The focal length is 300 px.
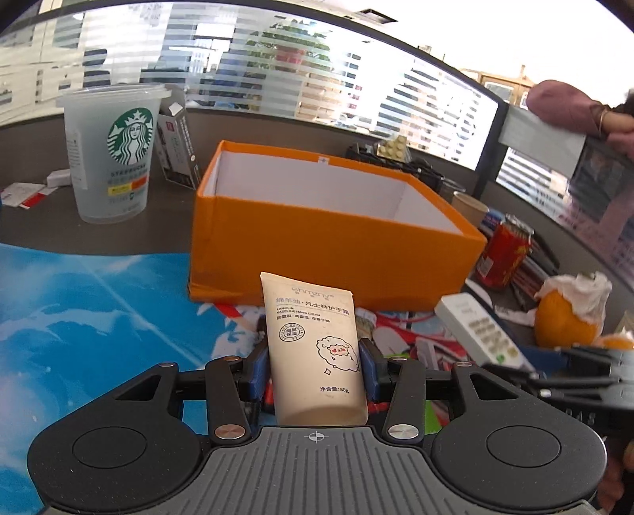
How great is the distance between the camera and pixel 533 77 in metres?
2.81

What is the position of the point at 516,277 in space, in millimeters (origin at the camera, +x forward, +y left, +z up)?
(477, -380, -7)

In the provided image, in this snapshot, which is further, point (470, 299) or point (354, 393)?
point (470, 299)

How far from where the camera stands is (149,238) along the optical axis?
31.8cm

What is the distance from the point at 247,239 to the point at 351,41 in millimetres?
466

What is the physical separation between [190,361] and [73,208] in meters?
0.34

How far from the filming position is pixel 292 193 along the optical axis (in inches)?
16.35

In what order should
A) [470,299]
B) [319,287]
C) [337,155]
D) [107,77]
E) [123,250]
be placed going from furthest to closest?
[337,155] → [107,77] → [123,250] → [470,299] → [319,287]

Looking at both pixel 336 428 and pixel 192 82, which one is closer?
pixel 336 428

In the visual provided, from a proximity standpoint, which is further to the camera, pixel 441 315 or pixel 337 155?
pixel 337 155

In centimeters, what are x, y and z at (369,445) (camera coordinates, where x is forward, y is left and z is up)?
(5.6, -1.1, -3.7)

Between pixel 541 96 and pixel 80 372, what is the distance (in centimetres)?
88.7

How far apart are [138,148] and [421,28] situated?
5.34 m

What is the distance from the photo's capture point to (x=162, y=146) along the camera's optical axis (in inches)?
15.45

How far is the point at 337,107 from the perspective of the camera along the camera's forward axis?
0.50m

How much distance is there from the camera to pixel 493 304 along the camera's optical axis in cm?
38.6

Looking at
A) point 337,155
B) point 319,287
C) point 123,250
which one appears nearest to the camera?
point 319,287

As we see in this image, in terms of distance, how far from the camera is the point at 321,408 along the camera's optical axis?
11.3cm

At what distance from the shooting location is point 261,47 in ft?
1.29

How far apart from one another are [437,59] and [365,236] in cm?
53.5

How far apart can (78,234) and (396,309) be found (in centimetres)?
40.3

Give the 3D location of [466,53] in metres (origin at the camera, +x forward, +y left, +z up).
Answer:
(3.627, -2.617, 3.871)

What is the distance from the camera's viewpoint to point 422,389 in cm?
7.8
